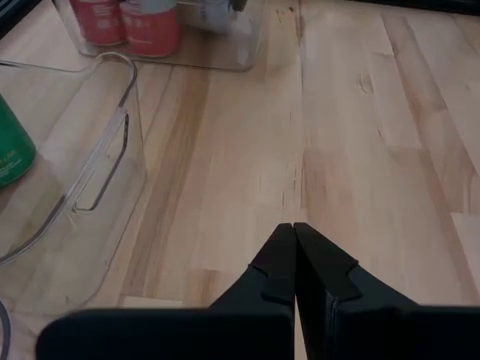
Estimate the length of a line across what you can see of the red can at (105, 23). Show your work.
Actual size ≈ 5.0 cm
Opposite edges: (78, 23), (121, 23)
Size in the image = 121 - 78 = 43 px
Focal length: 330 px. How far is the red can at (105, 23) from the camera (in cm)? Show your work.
Distance from the camera = focal length × actual size / size in the image = 330 × 5.0 / 43 = 38.4 cm
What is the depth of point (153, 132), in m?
0.336
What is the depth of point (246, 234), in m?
0.274
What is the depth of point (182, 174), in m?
0.307
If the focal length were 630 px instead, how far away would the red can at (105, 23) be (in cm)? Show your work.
Distance from the camera = focal length × actual size / size in the image = 630 × 5.0 / 43 = 73.3 cm
